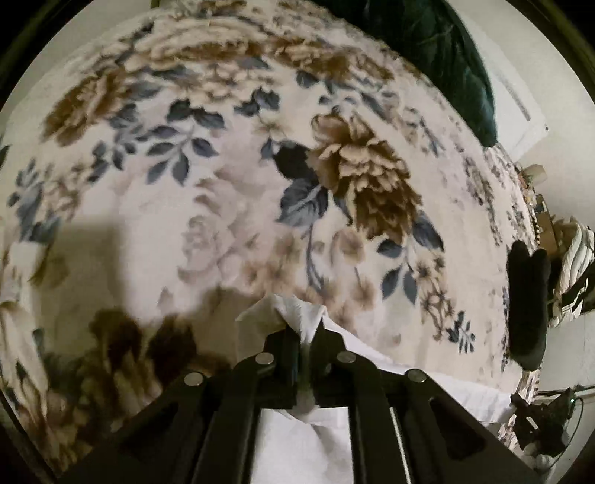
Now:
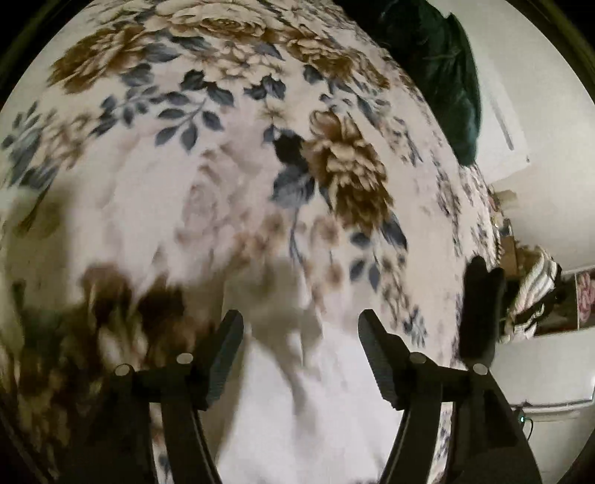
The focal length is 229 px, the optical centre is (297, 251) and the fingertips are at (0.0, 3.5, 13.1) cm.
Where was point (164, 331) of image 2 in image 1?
[178, 372]
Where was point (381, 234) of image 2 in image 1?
[413, 237]
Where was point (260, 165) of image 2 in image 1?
[262, 185]
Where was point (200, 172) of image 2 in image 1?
[197, 204]
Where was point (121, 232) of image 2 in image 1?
[124, 276]
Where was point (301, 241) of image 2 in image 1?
[319, 261]
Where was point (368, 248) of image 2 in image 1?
[399, 256]
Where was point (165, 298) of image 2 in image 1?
[175, 339]
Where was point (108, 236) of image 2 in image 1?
[113, 282]
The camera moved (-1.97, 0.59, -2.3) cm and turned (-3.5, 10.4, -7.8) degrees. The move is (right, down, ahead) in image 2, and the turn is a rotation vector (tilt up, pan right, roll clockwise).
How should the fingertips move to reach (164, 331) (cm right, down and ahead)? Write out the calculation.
Same point in image 1: (178, 372)
Lens distortion: too large to triangulate
Estimated depth ≈ 13.7 cm
Right of the camera ≈ -9.5 cm
Down from the camera ≈ 5.8 cm
From the fingertips = (right, down, depth) − fingertips = (-9.5, 5.8, 13.7) − (0.0, 3.5, 13.1) = (-9.5, 2.3, 0.6) cm
Between the fingers? no
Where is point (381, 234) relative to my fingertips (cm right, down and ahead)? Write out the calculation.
Same point in image 1: (413, 237)
Lens distortion: too large to triangulate
Estimated depth ≈ 28.1 cm
Right of the camera ≈ 10.8 cm
Down from the camera ≈ -2.1 cm
From the fingertips = (right, down, depth) − fingertips = (10.8, -2.1, 28.1) − (0.0, 3.5, 13.1) = (10.8, -5.6, 15.0) cm
Between the fingers? no
